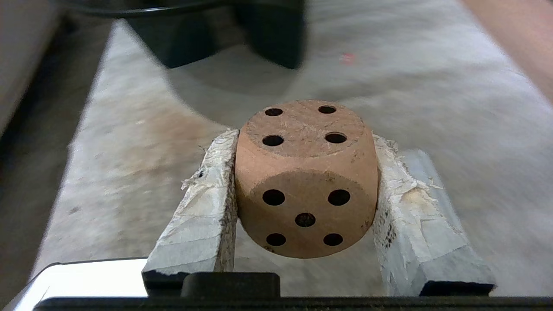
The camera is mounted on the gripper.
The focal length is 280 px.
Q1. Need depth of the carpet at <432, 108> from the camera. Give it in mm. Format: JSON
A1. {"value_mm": 831}

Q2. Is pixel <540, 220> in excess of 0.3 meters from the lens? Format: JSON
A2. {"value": true}

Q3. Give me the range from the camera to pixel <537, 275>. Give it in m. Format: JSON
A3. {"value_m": 0.584}

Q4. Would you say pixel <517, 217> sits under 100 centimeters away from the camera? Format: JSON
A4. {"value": true}

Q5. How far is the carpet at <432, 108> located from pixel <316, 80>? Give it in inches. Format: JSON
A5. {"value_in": 14.7}

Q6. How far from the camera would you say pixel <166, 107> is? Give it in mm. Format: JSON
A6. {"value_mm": 988}

